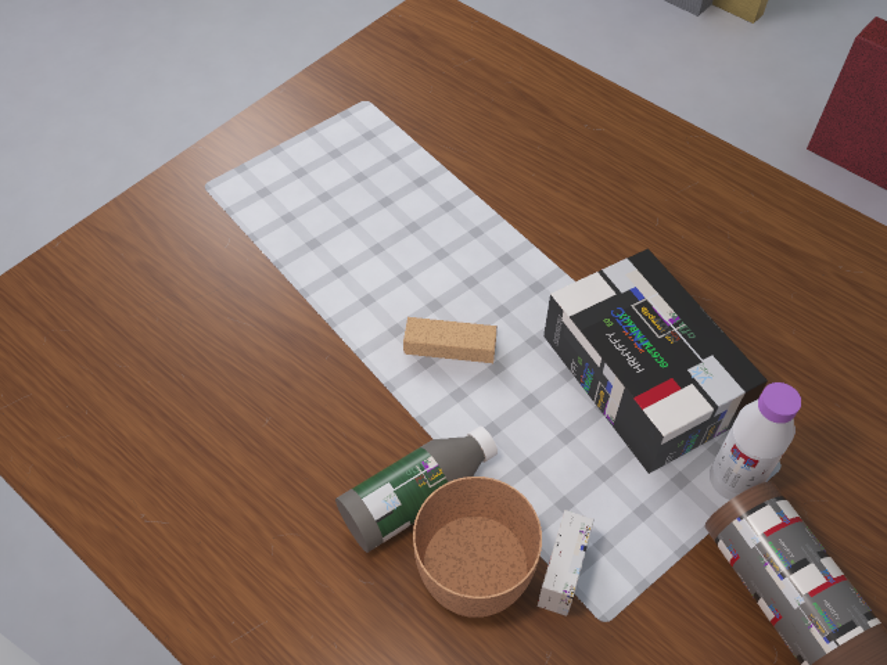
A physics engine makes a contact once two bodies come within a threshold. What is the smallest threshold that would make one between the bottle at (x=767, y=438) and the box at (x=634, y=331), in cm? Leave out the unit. 1.9
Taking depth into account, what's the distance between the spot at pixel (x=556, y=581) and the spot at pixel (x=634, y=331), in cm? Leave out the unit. 24.3
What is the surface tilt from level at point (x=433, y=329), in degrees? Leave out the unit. 0
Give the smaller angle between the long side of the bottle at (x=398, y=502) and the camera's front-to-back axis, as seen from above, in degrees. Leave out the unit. 55
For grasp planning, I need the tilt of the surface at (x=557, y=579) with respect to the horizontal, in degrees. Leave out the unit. 0
